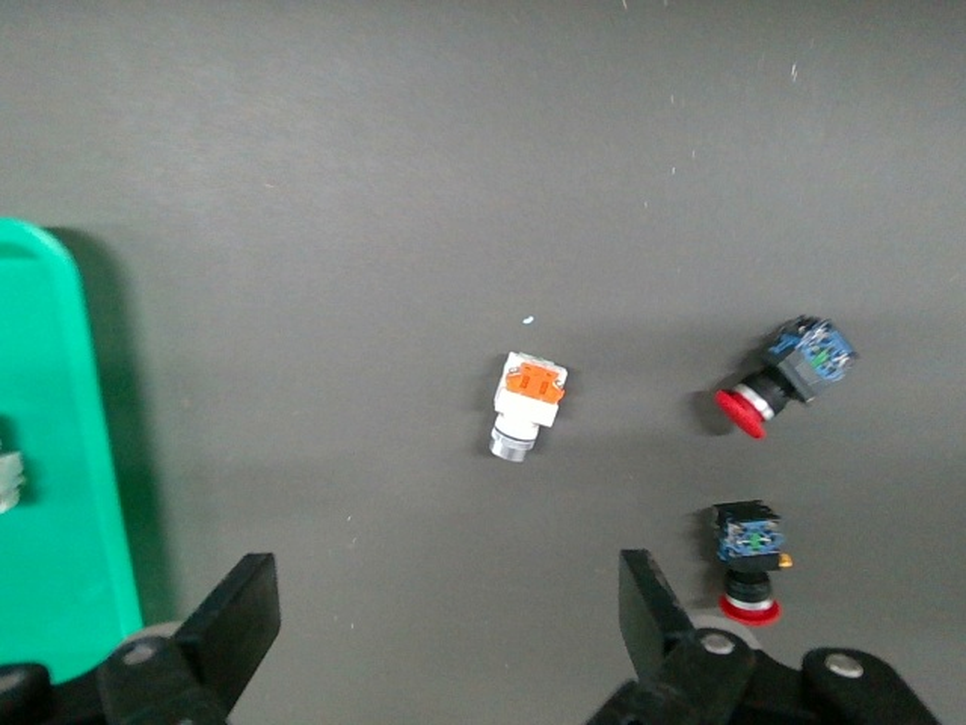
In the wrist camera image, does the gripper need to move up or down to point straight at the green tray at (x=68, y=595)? down
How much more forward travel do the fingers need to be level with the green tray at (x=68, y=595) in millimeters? roughly 243mm
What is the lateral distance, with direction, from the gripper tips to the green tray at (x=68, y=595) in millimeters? 292mm to the left
